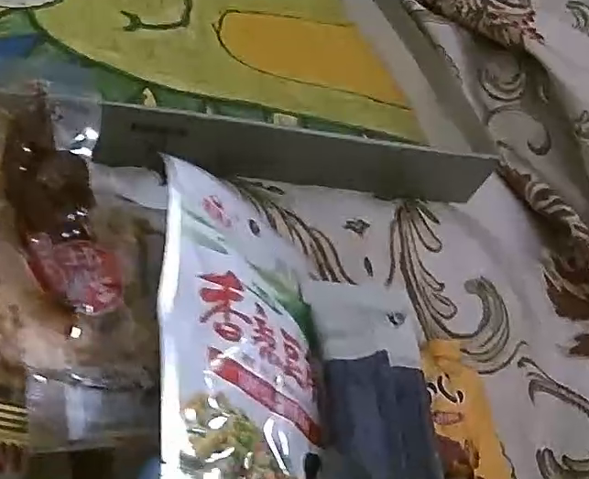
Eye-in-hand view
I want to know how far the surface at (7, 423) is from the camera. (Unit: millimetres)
approx. 144 millimetres
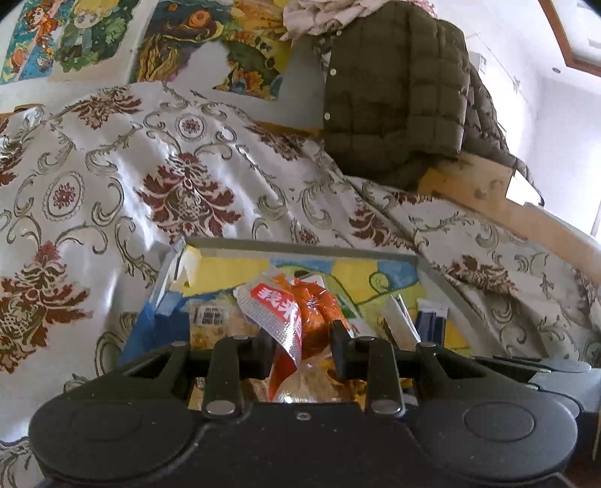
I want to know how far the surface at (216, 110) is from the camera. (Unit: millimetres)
approx. 527 millimetres
